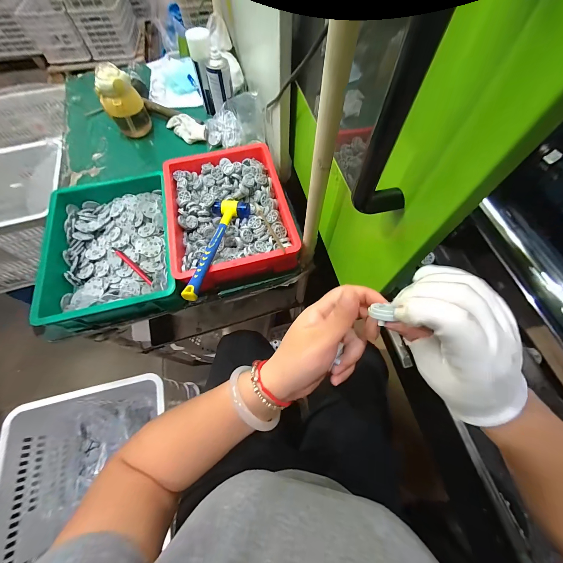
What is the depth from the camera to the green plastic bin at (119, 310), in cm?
57.6
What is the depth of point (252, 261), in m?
0.561
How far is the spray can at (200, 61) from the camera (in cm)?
74.9
